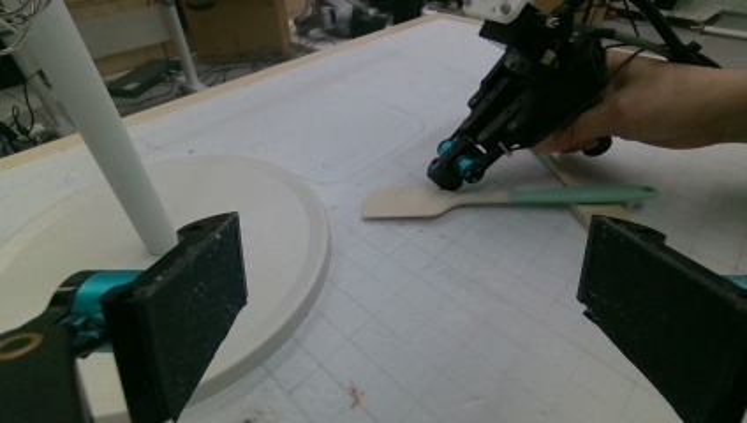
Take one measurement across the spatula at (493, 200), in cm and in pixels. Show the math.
Actual span ≈ 18.7 cm
Edge pixels: (363, 200), (622, 200)
Span in the image = 622 − 363 = 259 px
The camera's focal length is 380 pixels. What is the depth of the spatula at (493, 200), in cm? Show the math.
Distance from the camera = focal length × actual span ÷ span in the image = 380 × 18.7 ÷ 259 = 27.4 cm
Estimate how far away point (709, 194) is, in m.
0.293
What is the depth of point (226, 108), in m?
0.410
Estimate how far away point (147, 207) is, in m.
0.212
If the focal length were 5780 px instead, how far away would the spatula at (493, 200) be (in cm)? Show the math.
Distance from the camera = focal length × actual span ÷ span in the image = 5780 × 18.7 ÷ 259 = 417.3 cm
